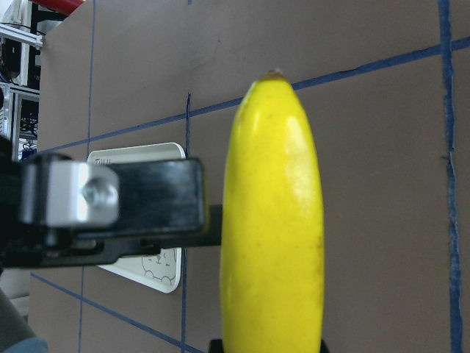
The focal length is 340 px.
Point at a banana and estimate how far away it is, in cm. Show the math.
Pixel: (272, 262)
Opposite edges: (223, 211), (322, 211)
Size in the image = 322 - 223 = 99 px
Real size: about 3.3 cm
Depth = focal length * real size / size in the image = 340 * 3.3 / 99 = 11.3 cm
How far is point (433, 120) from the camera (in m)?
0.34
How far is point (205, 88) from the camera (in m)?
0.58
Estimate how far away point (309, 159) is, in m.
0.11
